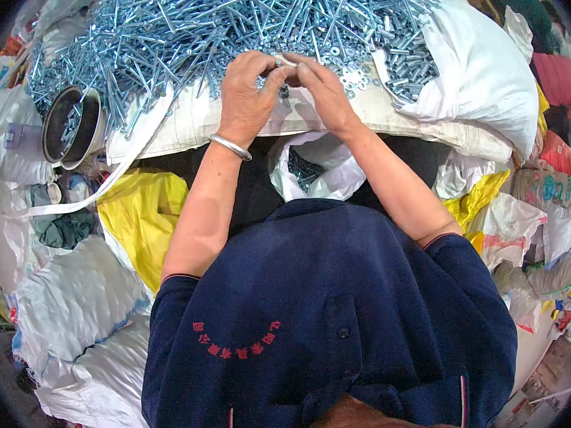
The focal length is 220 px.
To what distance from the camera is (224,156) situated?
267mm

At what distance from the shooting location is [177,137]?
0.366 m

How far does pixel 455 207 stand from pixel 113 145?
3.543ft

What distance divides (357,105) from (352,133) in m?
0.135

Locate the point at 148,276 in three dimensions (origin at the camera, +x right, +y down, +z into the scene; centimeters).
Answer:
(-34.2, 15.8, 45.8)

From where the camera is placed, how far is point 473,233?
0.456m

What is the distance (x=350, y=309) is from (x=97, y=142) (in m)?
0.584

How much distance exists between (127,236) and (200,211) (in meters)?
0.339

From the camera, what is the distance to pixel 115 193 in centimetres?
48.0

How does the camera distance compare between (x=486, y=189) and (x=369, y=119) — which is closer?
(x=369, y=119)

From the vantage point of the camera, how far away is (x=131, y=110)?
352 mm

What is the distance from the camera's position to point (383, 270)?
229mm

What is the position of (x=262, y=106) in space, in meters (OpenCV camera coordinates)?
(-0.028, -0.129, 0.241)

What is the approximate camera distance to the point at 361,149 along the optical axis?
0.938 feet

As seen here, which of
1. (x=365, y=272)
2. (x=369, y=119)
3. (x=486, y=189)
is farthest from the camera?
(x=486, y=189)

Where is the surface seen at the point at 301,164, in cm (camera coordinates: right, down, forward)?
(6.1, -19.2, 83.6)

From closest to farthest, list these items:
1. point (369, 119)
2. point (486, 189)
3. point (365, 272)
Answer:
point (365, 272)
point (369, 119)
point (486, 189)

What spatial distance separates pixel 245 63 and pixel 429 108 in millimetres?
338

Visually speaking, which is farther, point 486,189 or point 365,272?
point 486,189

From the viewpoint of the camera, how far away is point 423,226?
0.285 metres

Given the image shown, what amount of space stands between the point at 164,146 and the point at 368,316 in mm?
435

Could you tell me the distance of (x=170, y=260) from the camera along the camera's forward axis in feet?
0.928
